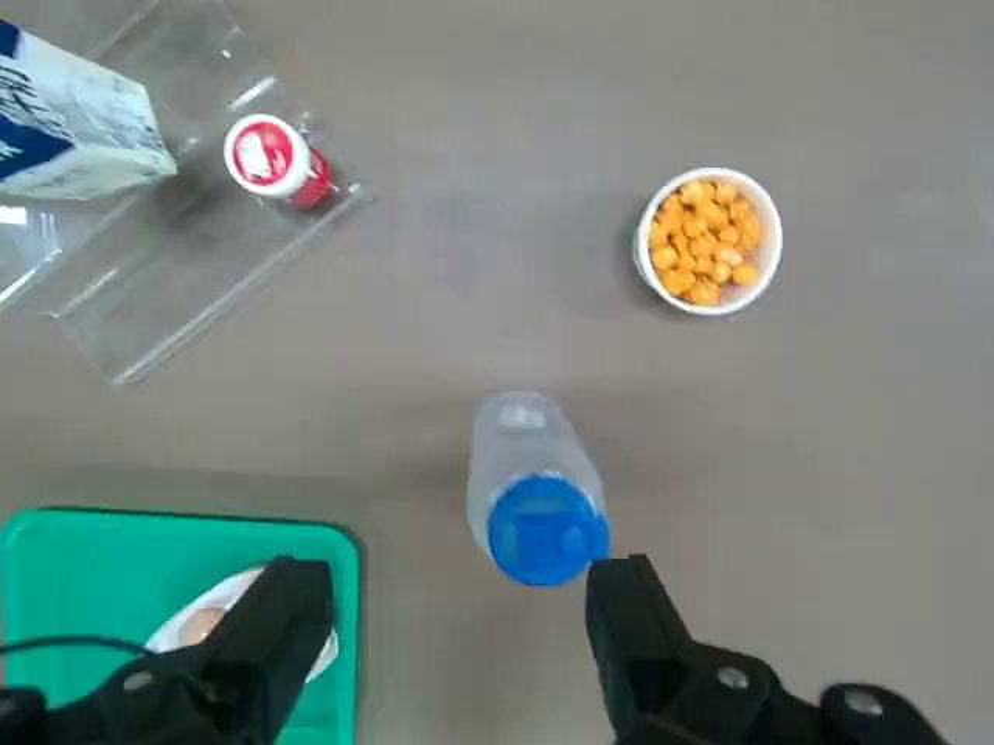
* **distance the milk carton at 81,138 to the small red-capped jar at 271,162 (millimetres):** 112
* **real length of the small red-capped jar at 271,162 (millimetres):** 82
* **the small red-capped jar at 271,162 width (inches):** 2.1
